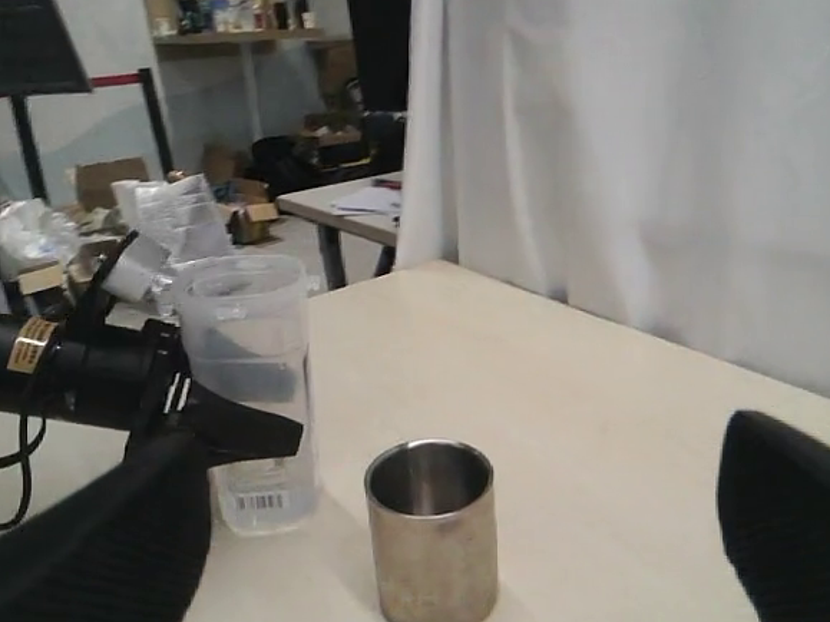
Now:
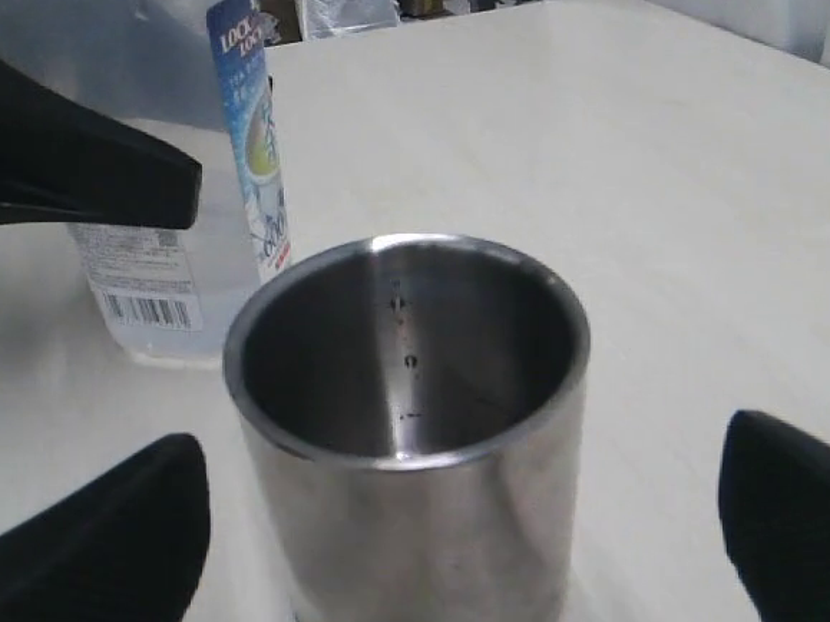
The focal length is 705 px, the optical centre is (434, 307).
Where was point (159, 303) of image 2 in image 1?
[268, 497]
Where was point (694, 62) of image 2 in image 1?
[499, 309]
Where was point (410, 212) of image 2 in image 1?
[362, 428]
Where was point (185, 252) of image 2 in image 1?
[285, 467]
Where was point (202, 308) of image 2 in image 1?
[290, 496]
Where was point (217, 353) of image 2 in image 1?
[297, 519]
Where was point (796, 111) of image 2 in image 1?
[560, 337]
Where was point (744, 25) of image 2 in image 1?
[523, 281]
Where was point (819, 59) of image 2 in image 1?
[567, 302]
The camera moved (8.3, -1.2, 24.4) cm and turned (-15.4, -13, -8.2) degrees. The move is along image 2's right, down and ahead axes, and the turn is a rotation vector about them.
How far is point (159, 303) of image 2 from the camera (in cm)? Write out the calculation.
In image 1: (268, 497)
Lens distortion: small
Corrected for the turn = (268, 497) rotated by (15.4, 13, 8.2) degrees = (423, 288)
Disparity in x = 423 − 159 = 264 px
Pixels from centre = 423 − 434 = -11 px
Depth = (focal length × move right − pixels from centre × move ahead) ÷ disparity = (705 × 8.3 − (-11) × 24.4) ÷ 264 = (5851.5 − (-268.4)) ÷ 264 = 6119.9 ÷ 264 = 23.2 cm
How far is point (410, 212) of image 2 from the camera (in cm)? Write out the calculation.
In image 1: (362, 428)
Lens distortion: small
Corrected for the turn = (362, 428) rotated by (15.4, 13, 8.2) degrees = (520, 237)
Disparity in x = 520 − 410 = 110 px
Pixels from centre = 520 − 434 = 86 px
Depth = (focal length × move right − pixels from centre × move ahead) ÷ disparity = (705 × 8.3 − 86 × 24.4) ÷ 110 = (5851.5 − 2098.4) ÷ 110 = 3753.1 ÷ 110 = 34.1 cm
